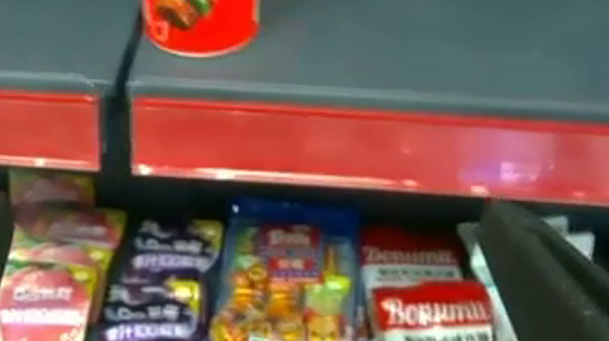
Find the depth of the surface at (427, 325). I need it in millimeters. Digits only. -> 662
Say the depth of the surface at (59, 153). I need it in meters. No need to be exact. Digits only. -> 0.31
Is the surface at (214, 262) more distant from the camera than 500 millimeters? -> yep
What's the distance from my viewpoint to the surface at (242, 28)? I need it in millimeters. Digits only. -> 338
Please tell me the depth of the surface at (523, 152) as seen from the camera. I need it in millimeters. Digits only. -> 327
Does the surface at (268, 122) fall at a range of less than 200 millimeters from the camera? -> nope
